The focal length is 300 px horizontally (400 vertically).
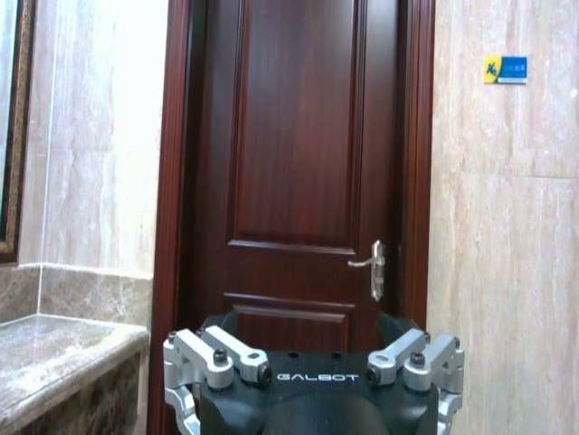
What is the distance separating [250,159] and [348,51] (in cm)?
44.8

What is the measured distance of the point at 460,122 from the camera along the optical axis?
0.899 meters

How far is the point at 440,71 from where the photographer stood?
2.989ft

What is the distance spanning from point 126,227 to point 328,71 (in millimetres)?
784

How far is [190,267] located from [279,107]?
0.519 m

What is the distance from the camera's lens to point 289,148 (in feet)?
3.352

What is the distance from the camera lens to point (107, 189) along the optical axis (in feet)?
3.094

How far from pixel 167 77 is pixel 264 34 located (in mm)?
357

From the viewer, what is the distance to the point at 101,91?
0.964 metres

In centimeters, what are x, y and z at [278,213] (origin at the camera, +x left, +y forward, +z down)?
(5.7, 101.2, -1.8)

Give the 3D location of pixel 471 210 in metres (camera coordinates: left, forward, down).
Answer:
(-0.537, 0.883, -0.022)

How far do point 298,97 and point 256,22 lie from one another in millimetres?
261

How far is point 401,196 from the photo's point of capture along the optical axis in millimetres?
928

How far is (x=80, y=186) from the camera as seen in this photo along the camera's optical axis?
0.948 m

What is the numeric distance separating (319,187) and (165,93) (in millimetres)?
554

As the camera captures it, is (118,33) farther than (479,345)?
Yes

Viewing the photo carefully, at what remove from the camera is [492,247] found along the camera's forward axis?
874mm

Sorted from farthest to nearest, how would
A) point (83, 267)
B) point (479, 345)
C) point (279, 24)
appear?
point (279, 24) > point (83, 267) > point (479, 345)

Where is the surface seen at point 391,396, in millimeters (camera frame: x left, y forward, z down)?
(-40, 120, 54)

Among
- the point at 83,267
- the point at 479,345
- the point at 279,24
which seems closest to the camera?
the point at 479,345

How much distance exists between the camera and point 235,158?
1.028 meters

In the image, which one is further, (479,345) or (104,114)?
(104,114)

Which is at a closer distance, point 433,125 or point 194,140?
point 433,125
